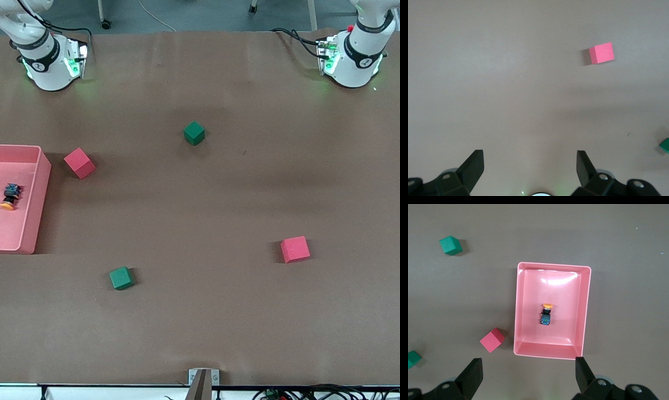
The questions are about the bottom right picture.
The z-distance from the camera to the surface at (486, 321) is 25.5 in.
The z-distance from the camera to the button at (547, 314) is 23.6 in.
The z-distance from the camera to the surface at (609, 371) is 25.5 in.
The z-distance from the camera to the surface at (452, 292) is 25.2 in.
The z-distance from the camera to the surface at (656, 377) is 25.3 in.
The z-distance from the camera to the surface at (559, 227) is 23.1 in.
